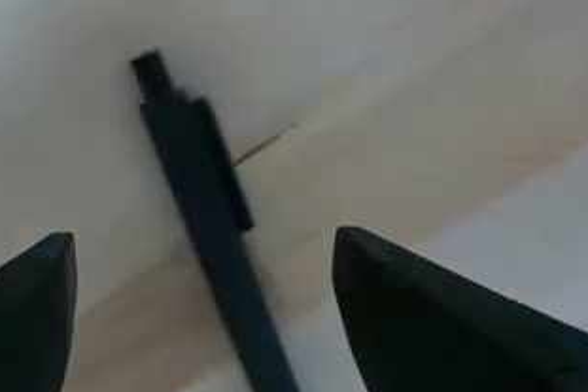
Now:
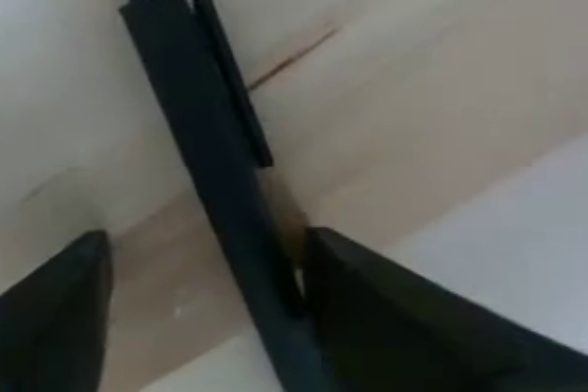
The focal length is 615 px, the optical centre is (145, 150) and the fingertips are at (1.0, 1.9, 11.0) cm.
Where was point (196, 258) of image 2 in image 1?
[187, 304]
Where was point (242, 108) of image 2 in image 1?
[231, 183]
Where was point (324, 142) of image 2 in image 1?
[288, 211]
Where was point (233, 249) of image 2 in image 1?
[218, 296]
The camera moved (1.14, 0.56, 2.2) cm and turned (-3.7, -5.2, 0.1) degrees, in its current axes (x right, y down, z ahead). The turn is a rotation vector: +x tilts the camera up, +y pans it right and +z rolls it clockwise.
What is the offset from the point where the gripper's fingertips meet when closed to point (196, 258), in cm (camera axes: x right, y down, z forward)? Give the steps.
Match in image 1: (187, 304)
Lens distortion: small
Corrected for the turn = (187, 304) rotated by (3.7, 5.2, -0.1) degrees = (243, 264)
Disparity in x = 243 - 196 = 47 px
Pixels from centre = 243 - 145 = 98 px
Depth = (focal length * move right - pixels from centre * move ahead) / disparity = (615 * 1.14 - 98 * 2.2) / 47 = (701.1 - 215.6) / 47 = 485.5 / 47 = 10.3 cm
Right of the camera = (x - centre x) * depth / focal length = (196 - 145) * 10.3 / 615 = 0.9 cm
Down from the camera = (y - centre y) * depth / focal length = (258 - 150) * 10.3 / 615 = 1.8 cm
From the fingertips = (right, down, depth) - fingertips = (0.9, 1.8, 10.3) - (1.0, 1.9, 11.0) = (-0.1, -0.1, -0.7) cm
If I closed now, would that point be between the fingertips? yes
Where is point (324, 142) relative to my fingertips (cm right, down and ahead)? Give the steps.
Match in image 1: (288, 211)
Lens distortion: small
Corrected for the turn = (288, 211) rotated by (3.7, 5.2, -0.1) degrees = (348, 172)
Disparity in y = 172 - 142 = 30 px
Pixels from centre = 172 - 150 = 22 px
Depth = (focal length * move down - pixels from centre * move ahead) / disparity = (615 * 0.56 - 22 * 2.2) / 30 = (344.4 - 48.4) / 30 = 296 / 30 = 9.9 cm
Right of the camera = (x - centre x) * depth / focal length = (324 - 145) * 9.9 / 615 = 2.9 cm
Down from the camera = (y - centre y) * depth / focal length = (142 - 150) * 9.9 / 615 = -0.1 cm
From the fingertips = (right, down, depth) - fingertips = (2.9, -0.1, 9.9) - (1.0, 1.9, 11.0) = (1.9, -2.0, -1.1) cm
If I closed now, would that point be between the fingertips? no
